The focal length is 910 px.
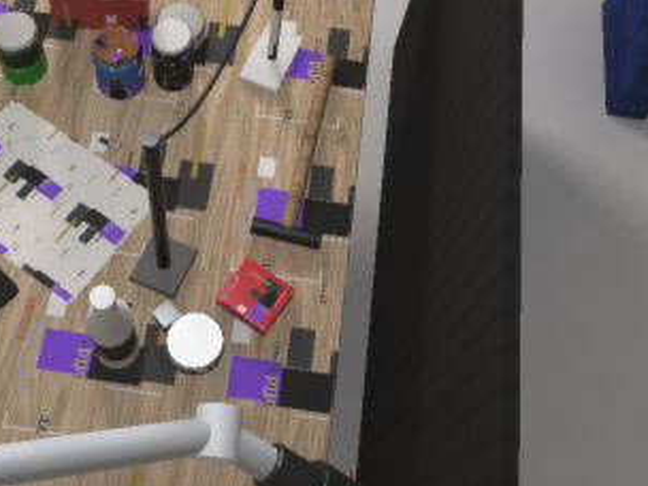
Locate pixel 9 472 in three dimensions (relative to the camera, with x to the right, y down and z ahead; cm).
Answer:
(-30.3, 21.9, 89.4)

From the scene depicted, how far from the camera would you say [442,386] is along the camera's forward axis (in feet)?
4.50

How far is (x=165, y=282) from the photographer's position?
1348 millimetres

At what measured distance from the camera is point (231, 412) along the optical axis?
1.03 meters

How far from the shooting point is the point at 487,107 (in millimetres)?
1318

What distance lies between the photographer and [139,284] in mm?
1354

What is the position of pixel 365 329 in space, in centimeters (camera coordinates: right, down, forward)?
(10.1, 21.0, 228.6)

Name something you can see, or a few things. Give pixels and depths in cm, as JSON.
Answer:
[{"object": "jar", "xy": [118, 62], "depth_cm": 136.6}, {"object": "can", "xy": [173, 54], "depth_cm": 137.6}, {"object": "bottle", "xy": [111, 329], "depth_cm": 116.4}]

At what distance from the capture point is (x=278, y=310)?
1.34m

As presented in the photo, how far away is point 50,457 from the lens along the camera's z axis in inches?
36.10

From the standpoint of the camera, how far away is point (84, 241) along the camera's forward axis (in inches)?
53.99
